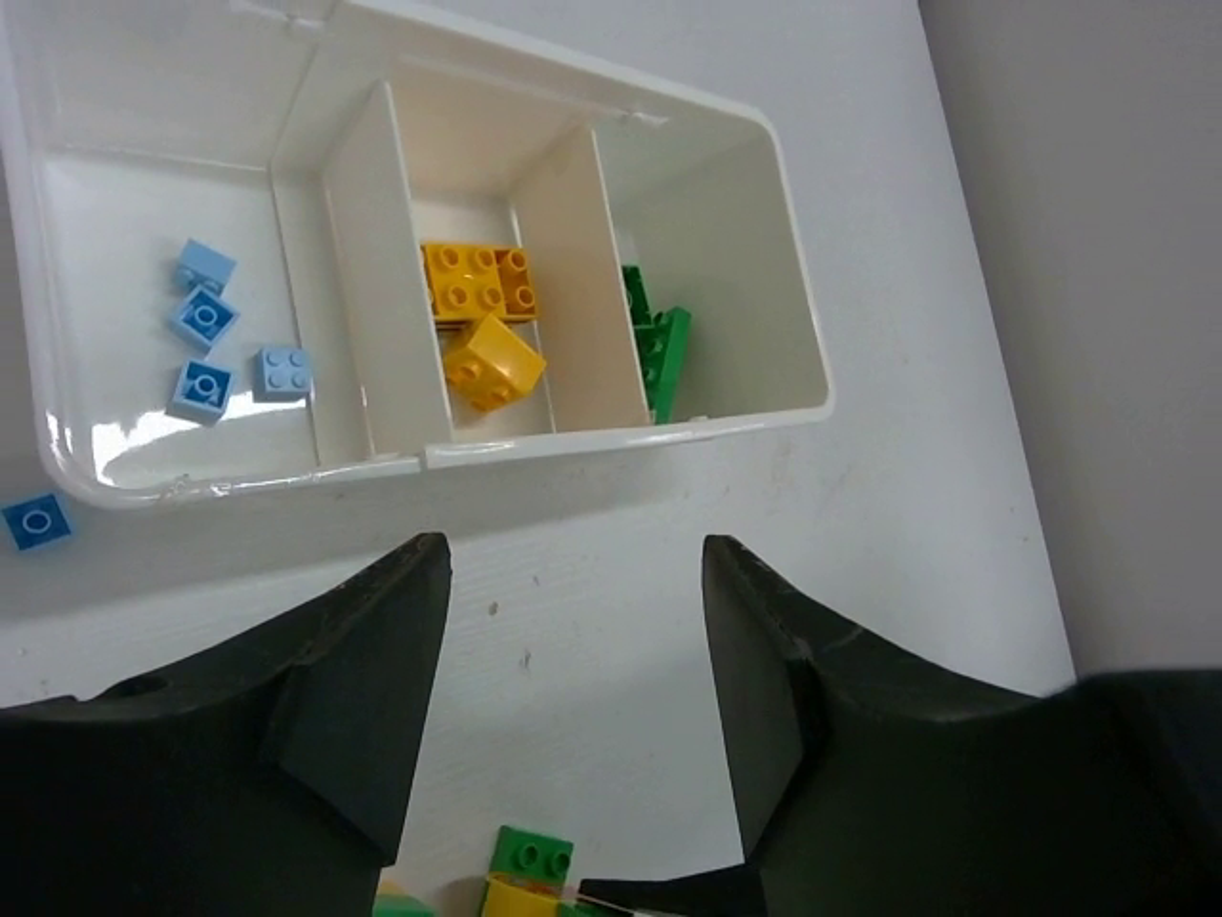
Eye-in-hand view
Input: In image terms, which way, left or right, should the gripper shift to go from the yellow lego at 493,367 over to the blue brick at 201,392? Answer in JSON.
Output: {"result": "left"}
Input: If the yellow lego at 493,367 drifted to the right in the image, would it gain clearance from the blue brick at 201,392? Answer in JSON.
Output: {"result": "yes"}
